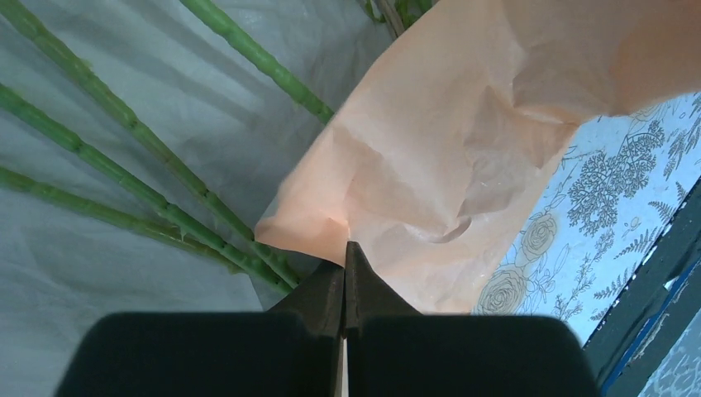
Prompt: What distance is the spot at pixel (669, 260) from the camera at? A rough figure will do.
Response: 27 cm

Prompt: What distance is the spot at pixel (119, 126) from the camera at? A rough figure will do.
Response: 11 cm

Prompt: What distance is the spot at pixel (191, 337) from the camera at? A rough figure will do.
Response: 3 cm

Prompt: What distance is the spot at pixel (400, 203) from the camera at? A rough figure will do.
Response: 14 cm

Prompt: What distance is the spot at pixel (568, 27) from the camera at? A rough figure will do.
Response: 15 cm

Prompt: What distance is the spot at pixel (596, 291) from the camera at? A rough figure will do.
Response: 24 cm

